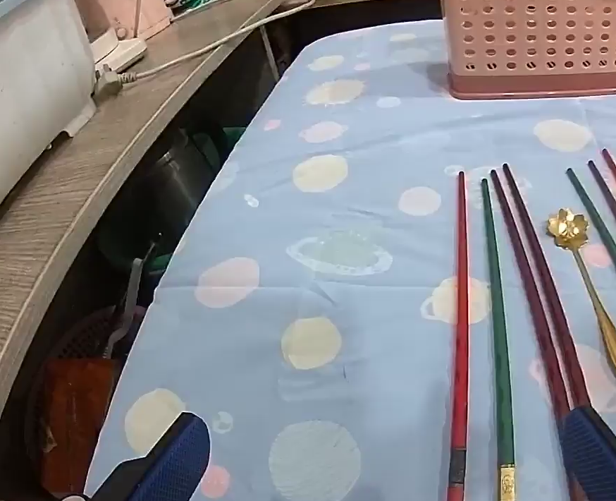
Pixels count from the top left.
distance from camera to pixel (x=382, y=156) (cm): 34.2
estimated depth of pixel (x=325, y=106) (cm): 42.5
pixel (x=324, y=381) distance from lens (cm): 22.6
